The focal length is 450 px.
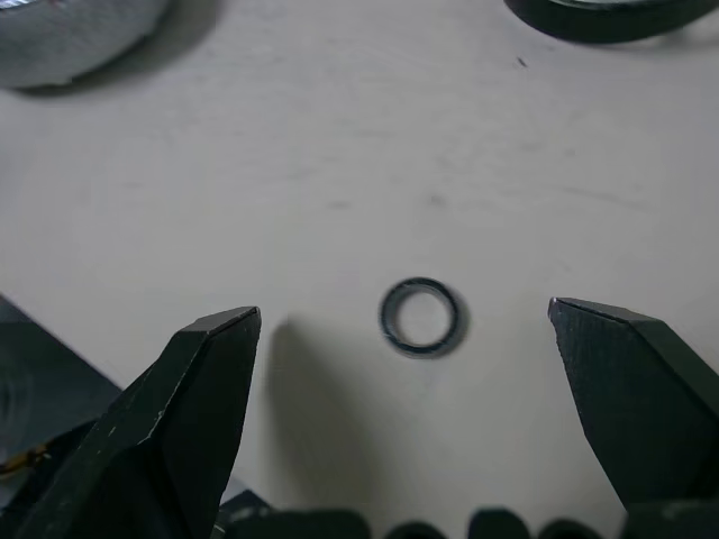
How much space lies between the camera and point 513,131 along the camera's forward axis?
0.13 metres

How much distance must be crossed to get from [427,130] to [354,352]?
0.232 feet

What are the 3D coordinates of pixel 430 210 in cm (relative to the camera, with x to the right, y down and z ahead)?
(2.0, -1.8, 12.3)

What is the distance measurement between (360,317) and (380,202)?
1.36 inches

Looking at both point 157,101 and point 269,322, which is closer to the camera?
point 269,322

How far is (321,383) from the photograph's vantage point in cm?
10.8

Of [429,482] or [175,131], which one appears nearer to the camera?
[429,482]

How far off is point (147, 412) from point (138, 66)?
14.4 centimetres

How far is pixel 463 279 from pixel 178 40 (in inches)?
5.34

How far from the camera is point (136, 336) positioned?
11.8 cm

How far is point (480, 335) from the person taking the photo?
10.8cm

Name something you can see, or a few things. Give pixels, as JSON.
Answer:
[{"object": "tiny black ring", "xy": [421, 317]}]

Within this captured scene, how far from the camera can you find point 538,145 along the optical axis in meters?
0.13

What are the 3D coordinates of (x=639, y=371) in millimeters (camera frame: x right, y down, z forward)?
(46, 16, 72)

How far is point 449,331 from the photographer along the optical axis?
0.359ft

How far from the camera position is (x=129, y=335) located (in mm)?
118

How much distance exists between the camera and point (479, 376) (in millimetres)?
104
